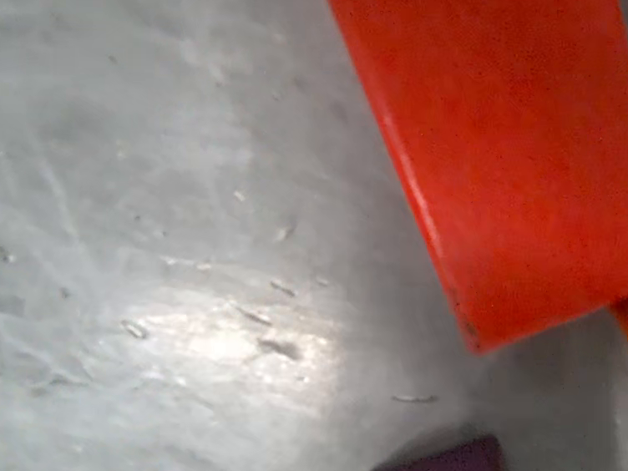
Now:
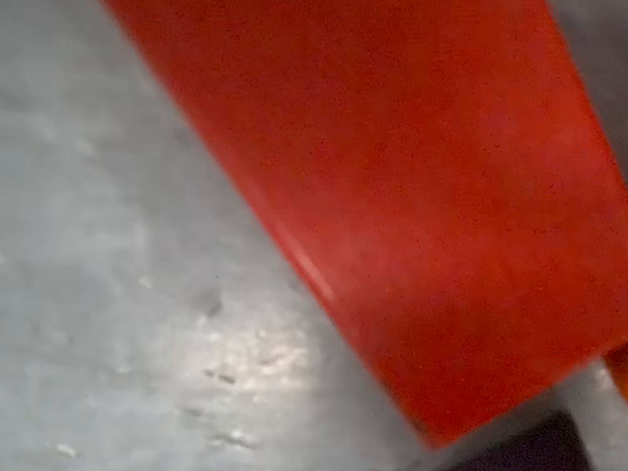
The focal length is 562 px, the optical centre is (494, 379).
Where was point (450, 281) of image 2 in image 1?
[517, 216]
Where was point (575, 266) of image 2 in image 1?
[611, 223]
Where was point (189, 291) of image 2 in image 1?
[274, 210]
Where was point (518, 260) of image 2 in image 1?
[570, 210]
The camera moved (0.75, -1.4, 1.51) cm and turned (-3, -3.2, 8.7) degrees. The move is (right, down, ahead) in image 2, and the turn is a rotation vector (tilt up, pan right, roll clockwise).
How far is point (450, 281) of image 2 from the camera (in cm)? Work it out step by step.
Match in image 1: (517, 216)
Lens distortion: small, but non-square pixels can throw off triangulation
Depth ≈ 5.1 cm
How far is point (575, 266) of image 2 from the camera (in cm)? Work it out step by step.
Match in image 1: (611, 223)
Lens distortion: small, but non-square pixels can throw off triangulation
Depth ≈ 5.2 cm
